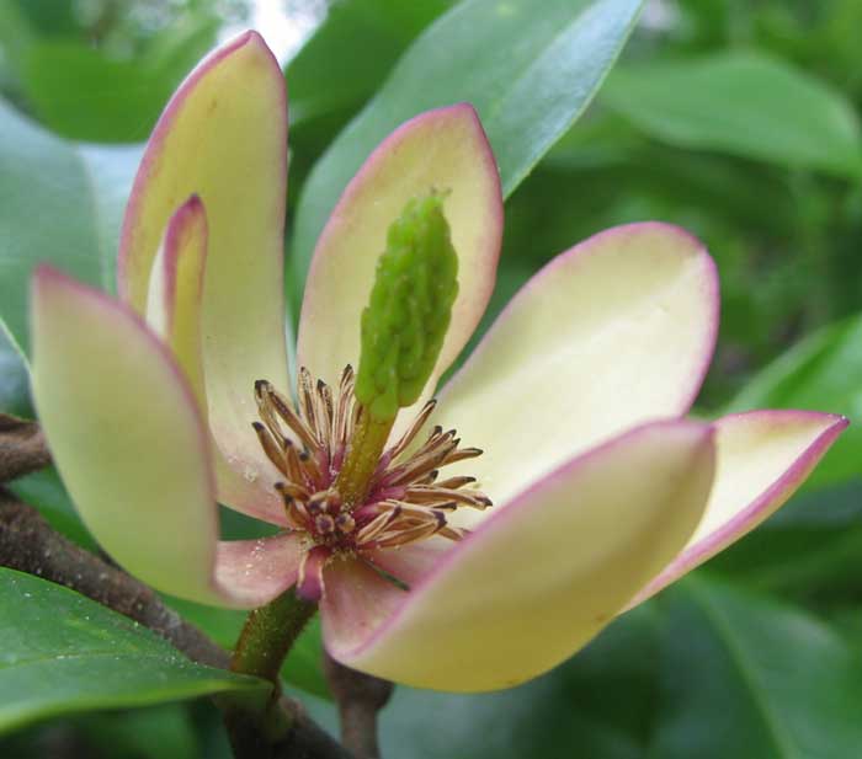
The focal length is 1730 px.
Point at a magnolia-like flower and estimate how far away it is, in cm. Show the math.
Position in the image: (432, 493)
Endpoints: (38, 284), (765, 518)
Size in pixels = sqrt((765 - 38)^2 + (518 - 284)^2) = 764 px
Real size: about 3.3 cm
Distance = focal length * real size / size in pixels = 1730 * 3.3 / 764 = 7.5 cm
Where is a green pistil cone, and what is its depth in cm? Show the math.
Position in the image: (408, 310)
Endpoints: (381, 421), (435, 192)
Size in pixels = sqrt((435 - 381)^2 + (421 - 192)^2) = 235 px
Real size: about 1.0 cm
Distance = focal length * real size / size in pixels = 1730 * 1.0 / 235 = 7.4 cm
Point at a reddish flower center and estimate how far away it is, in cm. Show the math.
Position in the image: (389, 485)
Endpoints: (254, 423), (466, 532)
Size in pixels = sqrt((466 - 254)^2 + (532 - 423)^2) = 238 px
Real size: about 1.1 cm
Distance = focal length * real size / size in pixels = 1730 * 1.1 / 238 = 8.0 cm
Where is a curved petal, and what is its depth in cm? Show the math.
Position in the image: (240, 220)
Endpoints: (218, 51), (233, 497)
Size in pixels = sqrt((233 - 218)^2 + (497 - 51)^2) = 446 px
Real size: about 2.0 cm
Distance = focal length * real size / size in pixels = 1730 * 2.0 / 446 = 7.8 cm
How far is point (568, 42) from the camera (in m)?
0.093
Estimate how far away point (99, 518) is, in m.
0.063
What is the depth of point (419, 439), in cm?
8.6
